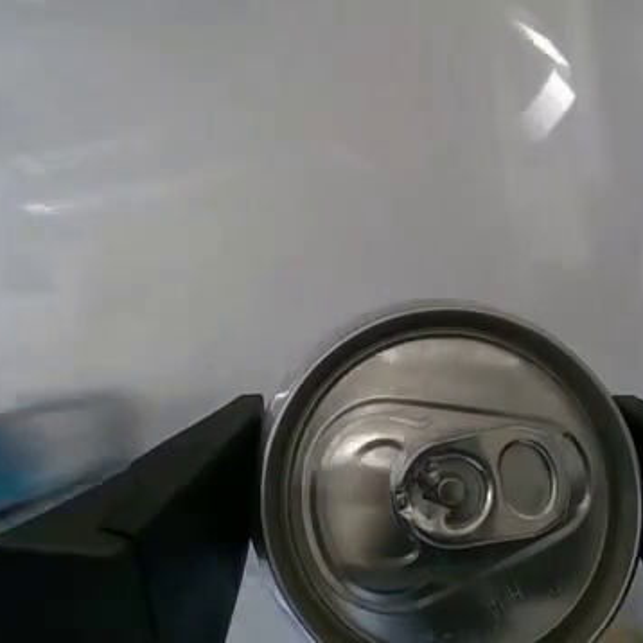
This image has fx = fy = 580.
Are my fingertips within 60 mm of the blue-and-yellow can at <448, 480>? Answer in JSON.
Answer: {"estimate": true}
